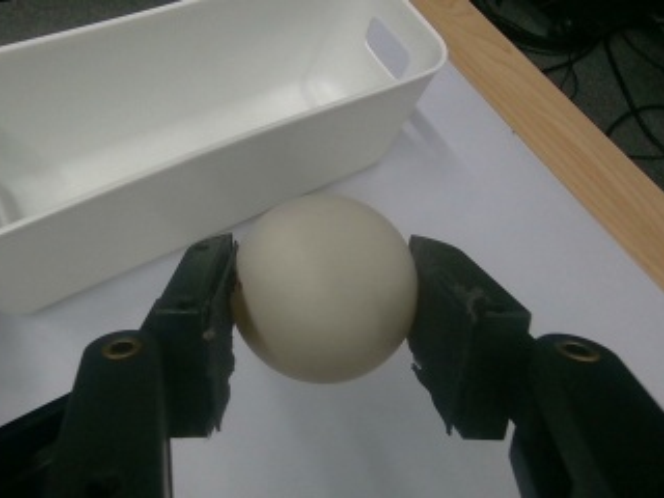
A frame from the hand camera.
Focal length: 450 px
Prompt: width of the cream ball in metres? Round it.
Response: 0.04 metres

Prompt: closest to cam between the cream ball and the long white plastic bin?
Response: the cream ball

